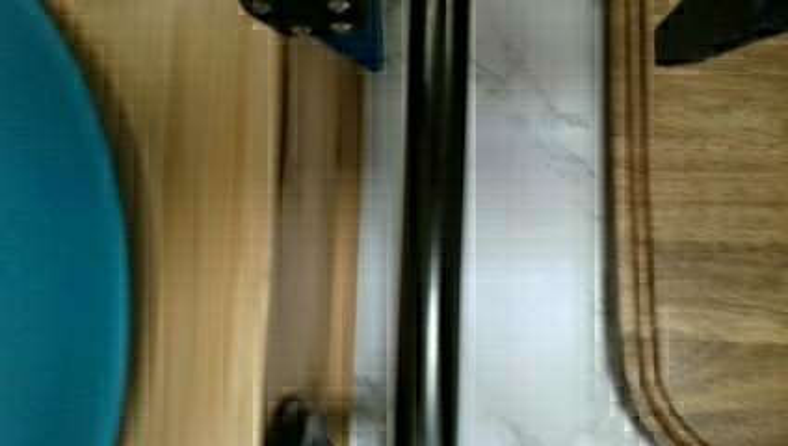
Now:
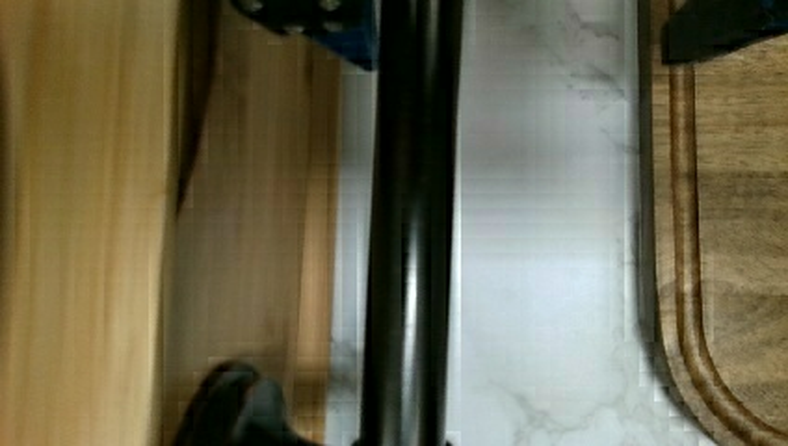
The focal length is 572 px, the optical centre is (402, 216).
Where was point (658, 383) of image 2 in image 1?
[627, 415]
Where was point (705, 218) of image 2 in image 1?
[659, 278]
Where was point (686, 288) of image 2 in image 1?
[645, 335]
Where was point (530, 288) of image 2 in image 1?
[519, 333]
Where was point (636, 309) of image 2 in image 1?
[606, 350]
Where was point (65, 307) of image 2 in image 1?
[195, 355]
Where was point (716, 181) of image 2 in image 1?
[667, 248]
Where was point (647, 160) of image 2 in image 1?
[613, 229]
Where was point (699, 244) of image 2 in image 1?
[655, 299]
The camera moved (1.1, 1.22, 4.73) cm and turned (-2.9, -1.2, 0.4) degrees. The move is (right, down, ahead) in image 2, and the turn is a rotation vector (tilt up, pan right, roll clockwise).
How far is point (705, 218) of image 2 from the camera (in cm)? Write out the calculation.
In image 1: (659, 278)
Lens distortion: small
Corrected for the turn = (659, 278) rotated by (2.9, 1.2, -0.4) degrees = (673, 247)
Disparity in x = 673 - 705 = -32 px
Pixels from centre = 673 - 402 = 271 px
Depth = (focal length × move right - pixels from centre × move ahead) / disparity = (572 × 1.1 - 271 × 4.73) / (-32) = (629.2 - 1281.83) / (-32) = -652.63 / (-32) = 20.4 cm
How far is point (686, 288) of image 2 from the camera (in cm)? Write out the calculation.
In image 1: (645, 335)
Lens distortion: small
Corrected for the turn = (645, 335) rotated by (2.9, 1.2, -0.4) degrees = (658, 304)
Disparity in x = 658 - 686 = -28 px
Pixels from centre = 658 - 402 = 256 px
Depth = (focal length × move right - pixels from centre × move ahead) / disparity = (572 × 1.1 - 256 × 4.73) / (-28) = (629.2 - 1210.88) / (-28) = -581.68 / (-28) = 20.8 cm
